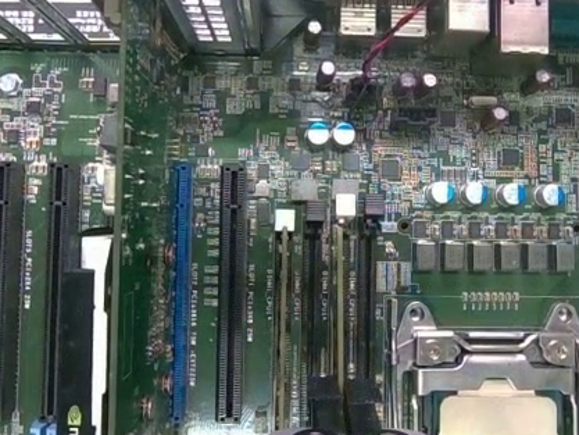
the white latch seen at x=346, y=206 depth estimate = 18.7 centimetres
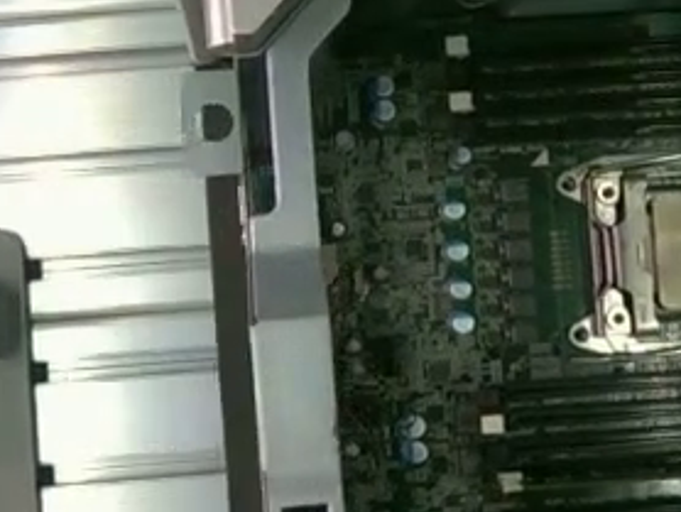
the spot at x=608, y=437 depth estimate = 36.0 centimetres
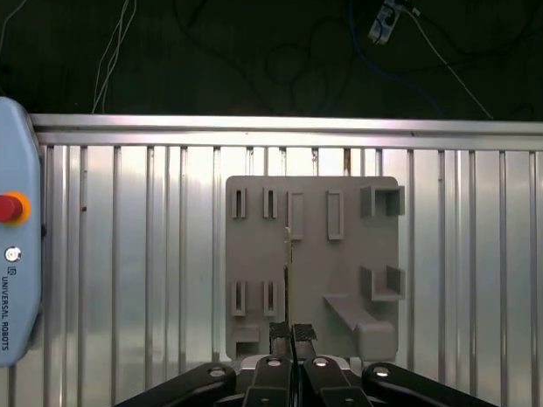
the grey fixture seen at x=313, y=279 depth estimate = 41.2 centimetres
